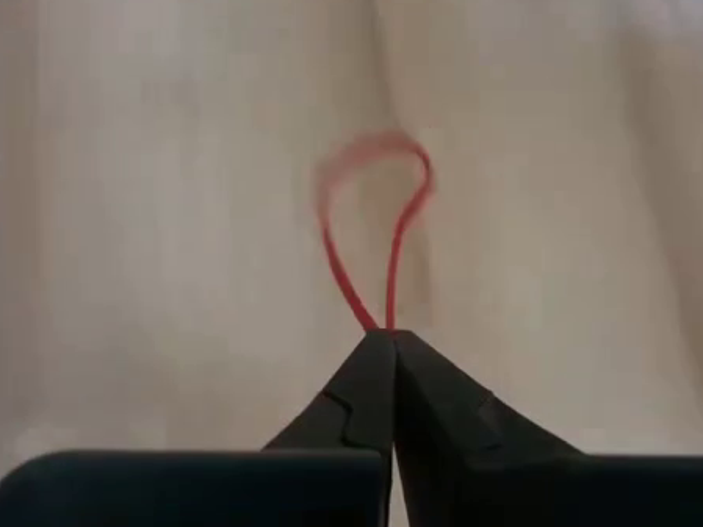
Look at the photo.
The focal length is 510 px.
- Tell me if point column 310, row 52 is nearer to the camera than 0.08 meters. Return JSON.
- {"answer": false}
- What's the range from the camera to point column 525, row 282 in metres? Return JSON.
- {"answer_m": 0.192}
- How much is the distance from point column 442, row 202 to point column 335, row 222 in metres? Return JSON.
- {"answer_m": 0.043}
